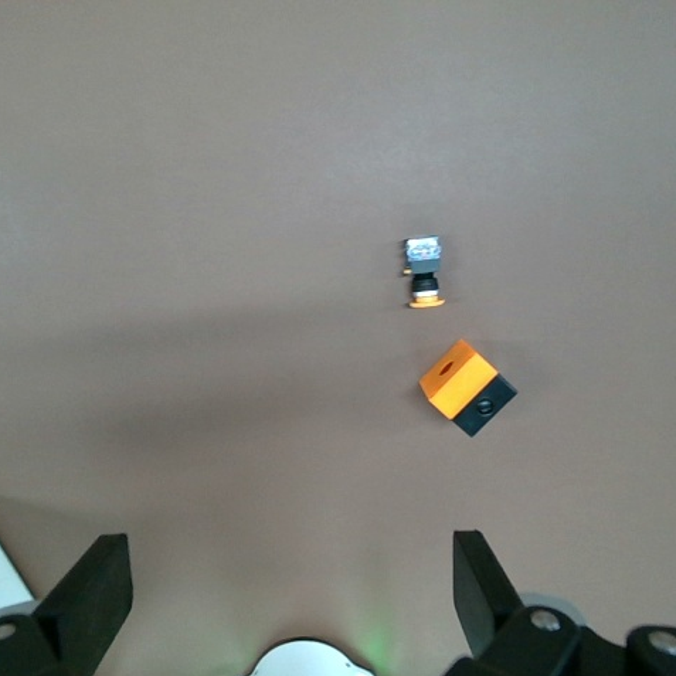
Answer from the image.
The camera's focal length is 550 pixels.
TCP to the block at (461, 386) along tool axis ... 16.2 in
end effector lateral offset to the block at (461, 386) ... right by 6.1 in
